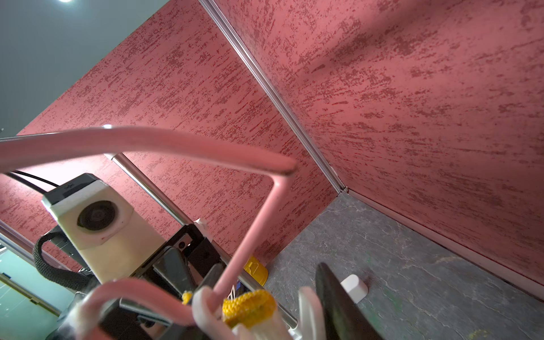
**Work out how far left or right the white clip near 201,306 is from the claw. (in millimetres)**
Just about 24 millimetres to the left.

